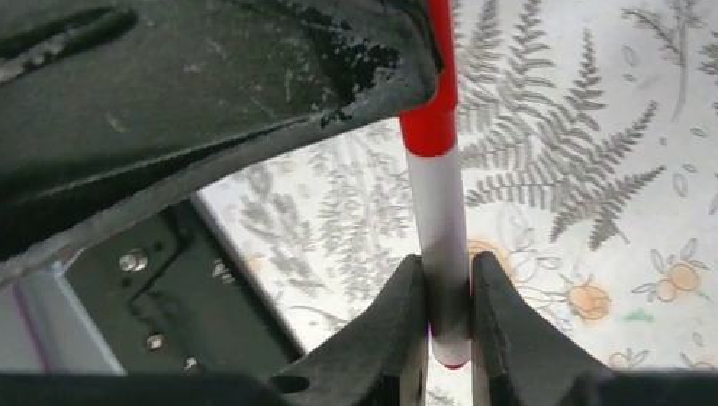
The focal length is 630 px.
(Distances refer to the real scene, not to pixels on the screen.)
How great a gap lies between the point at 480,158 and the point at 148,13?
9.35 inches

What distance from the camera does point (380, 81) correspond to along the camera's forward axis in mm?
79

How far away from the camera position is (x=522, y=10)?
276mm

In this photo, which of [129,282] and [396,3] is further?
[129,282]

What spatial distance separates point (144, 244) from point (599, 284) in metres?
0.276

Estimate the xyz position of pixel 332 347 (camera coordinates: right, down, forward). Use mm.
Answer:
(-3, 20, 91)

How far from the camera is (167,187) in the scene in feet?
0.292

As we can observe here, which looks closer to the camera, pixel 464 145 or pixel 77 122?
pixel 77 122

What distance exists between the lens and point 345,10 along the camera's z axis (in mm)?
72

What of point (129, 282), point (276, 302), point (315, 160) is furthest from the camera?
point (129, 282)

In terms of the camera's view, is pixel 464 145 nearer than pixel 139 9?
No

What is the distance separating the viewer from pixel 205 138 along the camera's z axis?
8.7cm

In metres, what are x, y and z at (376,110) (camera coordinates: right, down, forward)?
(0.003, -0.012, 0.082)

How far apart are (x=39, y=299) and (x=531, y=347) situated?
0.469 meters

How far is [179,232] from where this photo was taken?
400mm

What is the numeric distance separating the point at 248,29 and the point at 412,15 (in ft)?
0.063

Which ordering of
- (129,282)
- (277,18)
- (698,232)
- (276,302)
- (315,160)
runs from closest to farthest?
(277,18), (698,232), (315,160), (276,302), (129,282)

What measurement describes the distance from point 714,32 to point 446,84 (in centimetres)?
20.3

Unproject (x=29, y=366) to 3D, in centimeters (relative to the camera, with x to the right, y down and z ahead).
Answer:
(-23.8, 11.9, 50.1)

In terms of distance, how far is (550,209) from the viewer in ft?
0.931

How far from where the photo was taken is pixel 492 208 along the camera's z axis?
298 mm

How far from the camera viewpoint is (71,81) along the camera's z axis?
82mm

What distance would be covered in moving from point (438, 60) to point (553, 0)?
0.215 metres
